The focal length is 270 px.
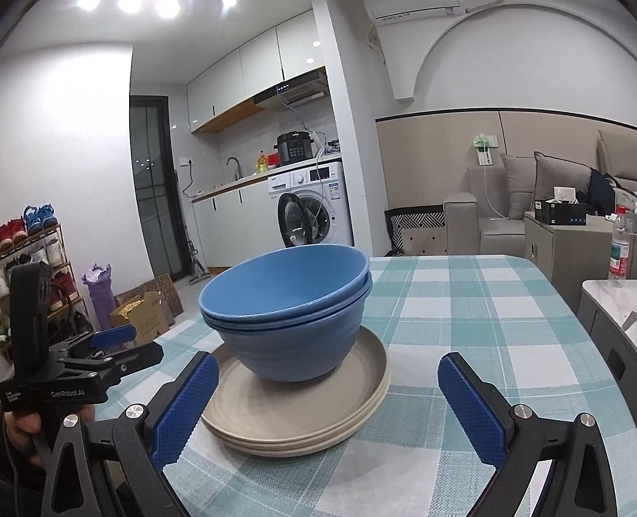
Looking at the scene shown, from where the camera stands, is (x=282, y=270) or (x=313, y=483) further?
(x=282, y=270)

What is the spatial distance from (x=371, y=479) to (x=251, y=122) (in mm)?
3082

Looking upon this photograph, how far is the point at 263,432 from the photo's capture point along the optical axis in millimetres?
184

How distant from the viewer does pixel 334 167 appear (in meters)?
1.713

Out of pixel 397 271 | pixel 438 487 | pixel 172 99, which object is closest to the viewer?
pixel 438 487

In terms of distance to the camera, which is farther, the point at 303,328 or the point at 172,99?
the point at 172,99

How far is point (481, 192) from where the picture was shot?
1.625 metres

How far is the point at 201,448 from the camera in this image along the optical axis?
180 millimetres

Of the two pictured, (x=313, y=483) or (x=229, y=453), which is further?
(x=229, y=453)

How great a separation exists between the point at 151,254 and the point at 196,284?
1.896 feet

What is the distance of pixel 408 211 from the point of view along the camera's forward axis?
207.7 cm

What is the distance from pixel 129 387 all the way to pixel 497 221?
1.846 metres

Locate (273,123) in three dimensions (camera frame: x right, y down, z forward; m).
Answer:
(-0.471, -1.400, 2.490)

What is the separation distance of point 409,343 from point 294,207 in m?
1.627

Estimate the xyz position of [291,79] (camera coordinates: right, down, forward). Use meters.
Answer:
(-0.239, -1.510, 1.873)

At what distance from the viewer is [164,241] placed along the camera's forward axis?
2419 mm

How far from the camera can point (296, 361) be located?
200 mm

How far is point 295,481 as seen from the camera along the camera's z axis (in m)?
0.146

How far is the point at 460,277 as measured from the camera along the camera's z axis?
471 mm

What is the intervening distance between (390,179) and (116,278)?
2.214 metres

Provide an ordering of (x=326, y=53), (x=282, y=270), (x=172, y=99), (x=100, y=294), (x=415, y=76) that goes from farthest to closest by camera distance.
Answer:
1. (x=172, y=99)
2. (x=415, y=76)
3. (x=326, y=53)
4. (x=100, y=294)
5. (x=282, y=270)

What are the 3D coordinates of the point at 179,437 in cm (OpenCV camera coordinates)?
(-4.7, 5.8, 6.5)

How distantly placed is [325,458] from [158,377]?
10.57 inches
